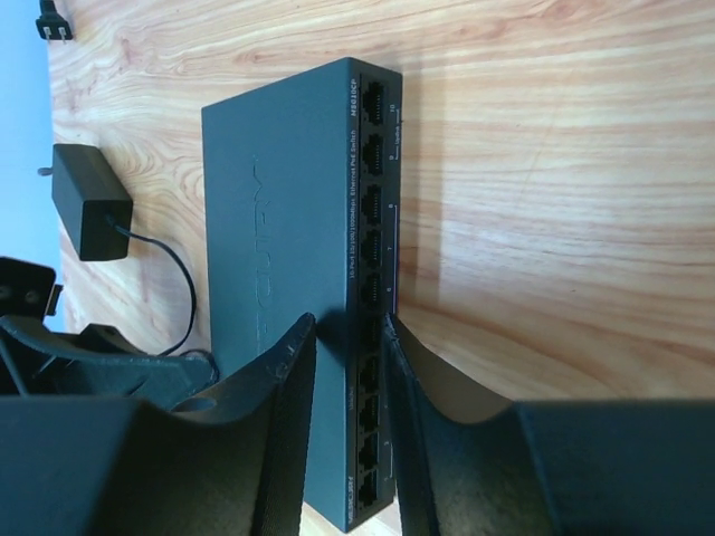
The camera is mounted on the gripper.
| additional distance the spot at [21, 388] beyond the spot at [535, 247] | 0.09 m |
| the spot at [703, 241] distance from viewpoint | 0.09 m |
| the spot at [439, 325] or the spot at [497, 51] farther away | the spot at [439, 325] |
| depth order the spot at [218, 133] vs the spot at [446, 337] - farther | the spot at [218, 133] |
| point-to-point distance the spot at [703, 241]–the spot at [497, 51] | 0.07 m |
